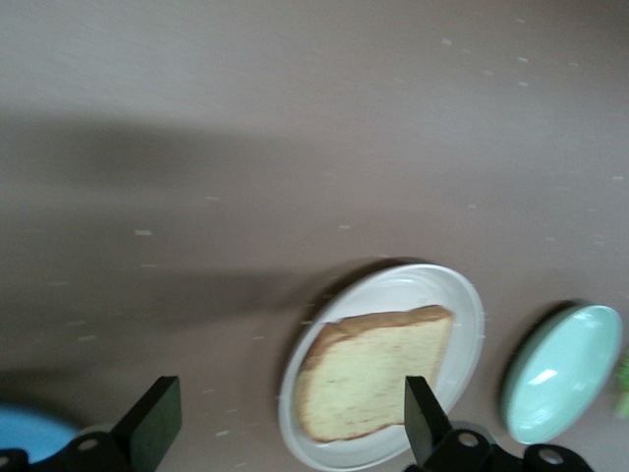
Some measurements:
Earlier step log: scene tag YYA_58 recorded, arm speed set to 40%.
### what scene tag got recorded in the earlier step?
The recorded scene tag was YYA_58.

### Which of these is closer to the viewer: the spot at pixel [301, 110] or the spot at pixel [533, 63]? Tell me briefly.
The spot at pixel [301, 110] is nearer.

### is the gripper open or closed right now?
open

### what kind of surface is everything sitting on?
plain greyish-brown tabletop

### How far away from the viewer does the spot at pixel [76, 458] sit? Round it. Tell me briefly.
The spot at pixel [76, 458] sits about 0.10 metres away.

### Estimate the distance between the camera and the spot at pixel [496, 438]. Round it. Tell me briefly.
That's 0.50 metres.

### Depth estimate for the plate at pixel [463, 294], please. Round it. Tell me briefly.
The depth is 0.34 metres.

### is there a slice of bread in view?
Yes, there's a slice of bread in view.

